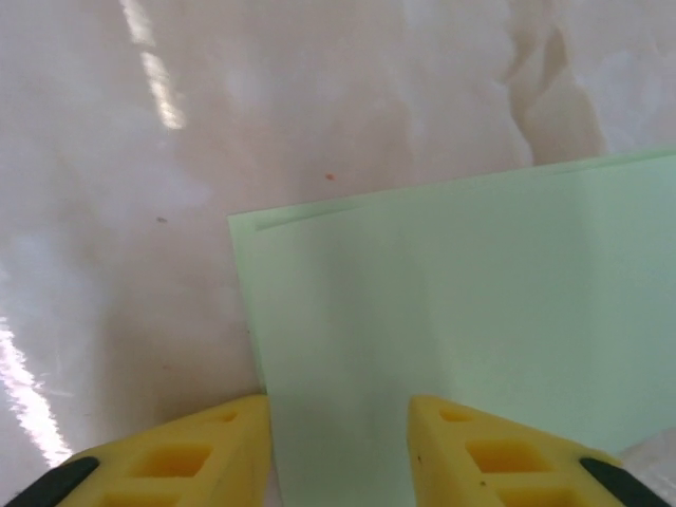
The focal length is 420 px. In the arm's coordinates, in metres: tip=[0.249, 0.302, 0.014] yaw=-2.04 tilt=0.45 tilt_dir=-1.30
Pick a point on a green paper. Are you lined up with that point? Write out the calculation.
Green paper: at (510, 295)
Where the gripper would land: (333, 404)
Offset right in the picture ≈ 0.050 m
Offset up in the picture ≈ 0.022 m
Picture right, in the arm's axes = (cos(yaw), sin(yaw)) = (cos(-2.04), sin(-2.04)) = (-0.452, -0.892)
Picture up, in the arm's axes = (-sin(yaw), cos(yaw)) = (0.892, -0.452)
Move = offset right × picture right + offset up × picture up = 0.050 × (-0.452, -0.892) + 0.022 × (0.892, -0.452) = (-0.003, -0.055) m
New position = tip + move = (0.249, 0.302) + (-0.003, -0.055) = (0.246, 0.247) m
Length of the move = √((-0.003)² + (-0.055)²) = 0.055 m
Lined up (within 0.02 m)? 0.055 ≥ 0.02, so no
